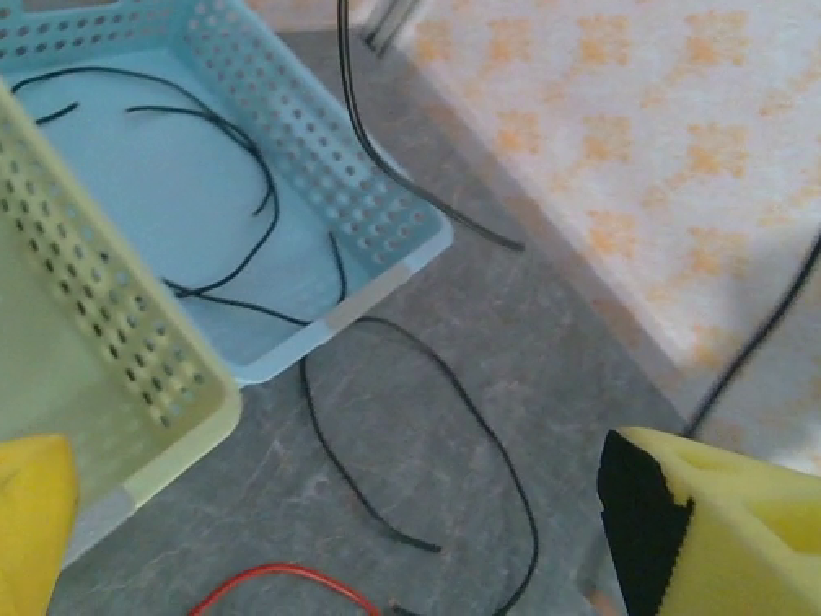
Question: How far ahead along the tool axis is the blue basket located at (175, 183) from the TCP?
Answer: Estimated 34.4 centimetres.

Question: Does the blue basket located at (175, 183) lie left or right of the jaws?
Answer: Hmm, left.

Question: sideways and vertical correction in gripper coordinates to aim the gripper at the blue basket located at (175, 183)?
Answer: Go 11.3 centimetres left and 9.6 centimetres down.

